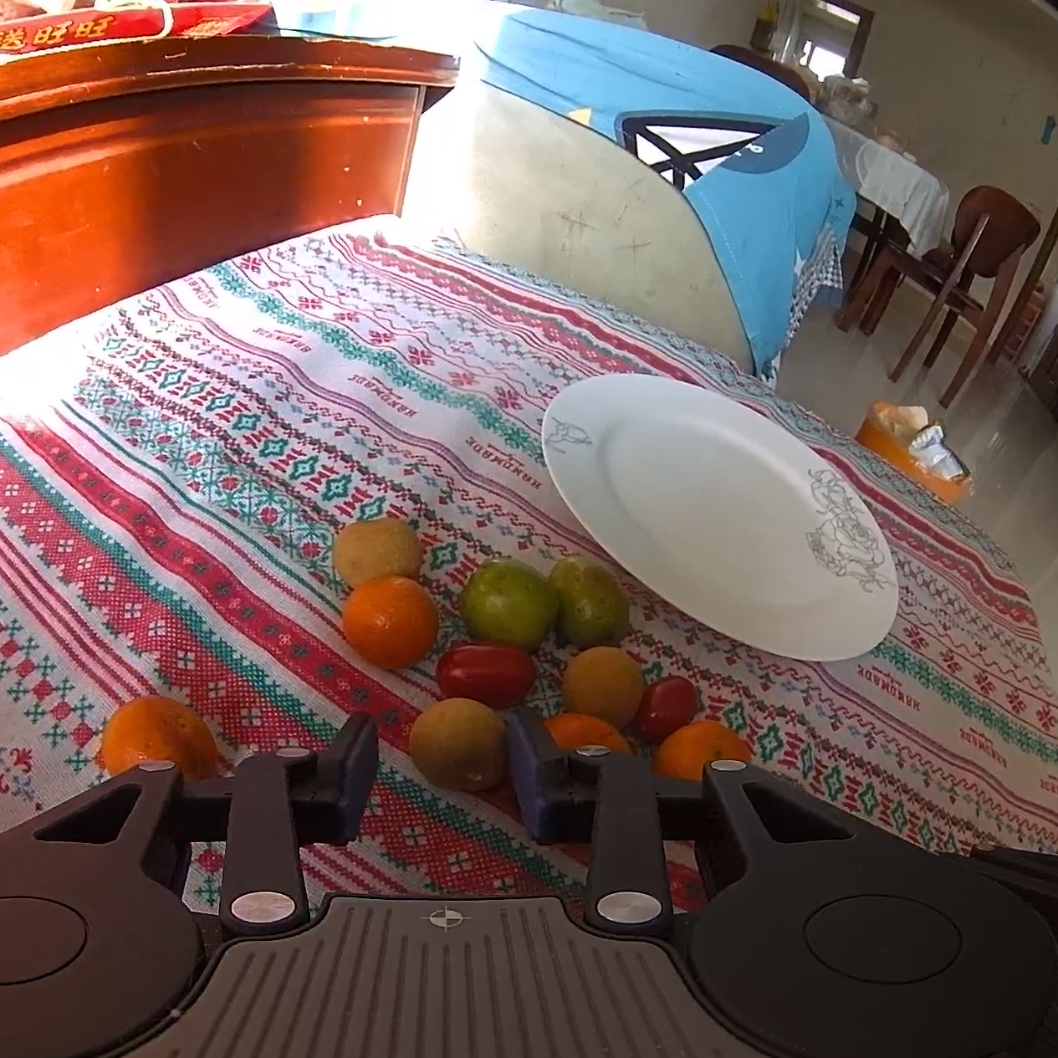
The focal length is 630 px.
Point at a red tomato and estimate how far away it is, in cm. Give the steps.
Position in the image: (495, 675)
Edges: (437, 664), (533, 683)
Size in pixels = √((533 - 437)² + (683 - 664)²) = 98 px
Physical size ≈ 3.0 cm
Distance = focal length × physical size / size in pixels = 630 × 3.0 / 98 = 19.3 cm
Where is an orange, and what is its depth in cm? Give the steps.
Position in the image: (388, 622)
Edges: (342, 622), (437, 622)
Size in pixels = 437 - 342 = 95 px
Physical size ≈ 2.9 cm
Distance = focal length × physical size / size in pixels = 630 × 2.9 / 95 = 19.2 cm
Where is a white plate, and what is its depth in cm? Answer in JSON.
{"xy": [708, 501], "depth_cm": 28.7}
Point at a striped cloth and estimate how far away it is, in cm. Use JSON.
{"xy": [114, 516], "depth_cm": 20.8}
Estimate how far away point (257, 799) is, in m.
0.09
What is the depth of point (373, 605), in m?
0.18
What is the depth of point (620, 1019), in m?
0.04
